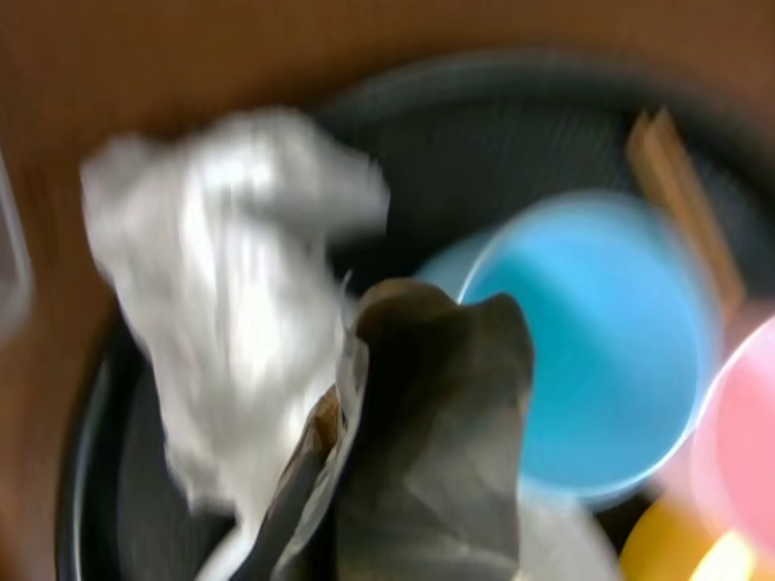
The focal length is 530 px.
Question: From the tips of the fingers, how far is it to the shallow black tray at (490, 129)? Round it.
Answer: The separation between the fingertips and the shallow black tray at (490, 129) measures 18 centimetres.

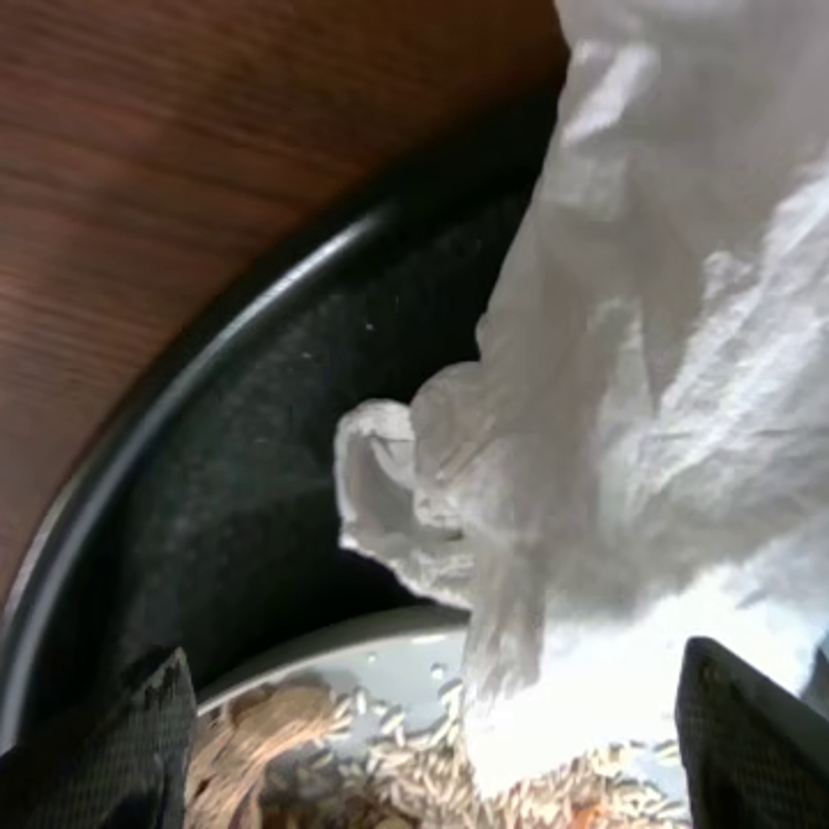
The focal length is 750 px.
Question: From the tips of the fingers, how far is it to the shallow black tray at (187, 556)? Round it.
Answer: The separation between the fingertips and the shallow black tray at (187, 556) measures 8 centimetres.

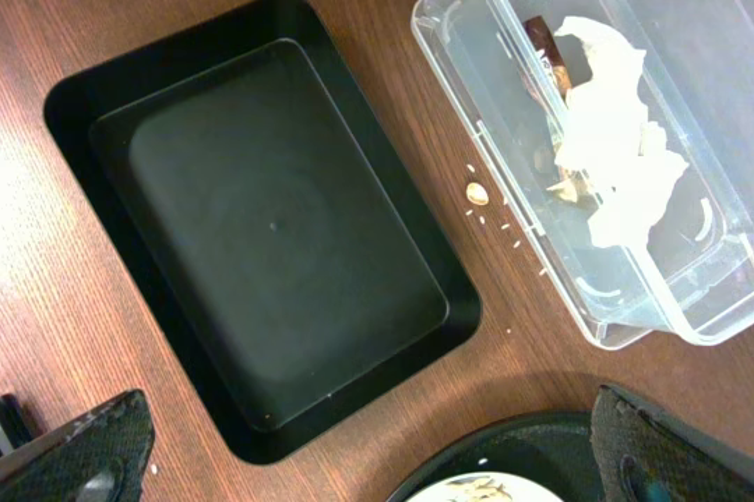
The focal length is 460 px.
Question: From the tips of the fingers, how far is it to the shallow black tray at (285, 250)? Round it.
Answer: The separation between the fingertips and the shallow black tray at (285, 250) measures 25 centimetres.

